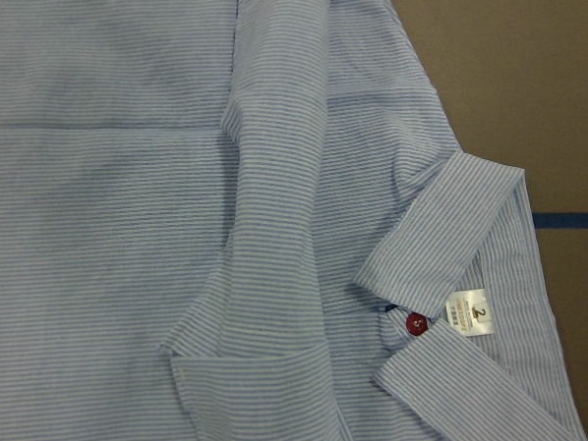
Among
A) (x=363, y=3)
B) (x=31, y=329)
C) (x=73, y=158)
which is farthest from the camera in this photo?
(x=363, y=3)

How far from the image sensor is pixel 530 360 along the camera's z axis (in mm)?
258

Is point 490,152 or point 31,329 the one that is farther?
point 490,152

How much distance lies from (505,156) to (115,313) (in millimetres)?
252

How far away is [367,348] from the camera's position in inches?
10.06

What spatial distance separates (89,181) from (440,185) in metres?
0.209

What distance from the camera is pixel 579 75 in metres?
0.296

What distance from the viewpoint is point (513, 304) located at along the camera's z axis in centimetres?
26.5

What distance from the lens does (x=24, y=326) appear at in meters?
0.252

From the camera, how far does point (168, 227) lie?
0.269 metres

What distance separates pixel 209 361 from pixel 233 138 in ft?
0.417

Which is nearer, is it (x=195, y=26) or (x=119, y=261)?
(x=119, y=261)

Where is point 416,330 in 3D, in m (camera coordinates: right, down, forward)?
(0.069, 0.062, 0.259)

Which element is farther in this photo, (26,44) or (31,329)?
(26,44)

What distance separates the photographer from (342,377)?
0.251 meters

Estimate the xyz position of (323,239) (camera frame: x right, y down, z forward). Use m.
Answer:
(0.018, 0.011, 0.270)

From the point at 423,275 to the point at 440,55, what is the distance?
0.145 meters

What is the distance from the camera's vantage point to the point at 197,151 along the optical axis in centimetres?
28.0

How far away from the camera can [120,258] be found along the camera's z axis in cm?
26.3

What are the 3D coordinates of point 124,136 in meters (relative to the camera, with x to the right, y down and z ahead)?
(-0.105, -0.052, 0.279)

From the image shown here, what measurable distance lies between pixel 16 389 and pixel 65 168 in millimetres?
127

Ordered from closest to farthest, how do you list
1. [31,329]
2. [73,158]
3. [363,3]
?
[31,329]
[73,158]
[363,3]

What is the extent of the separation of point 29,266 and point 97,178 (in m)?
0.064
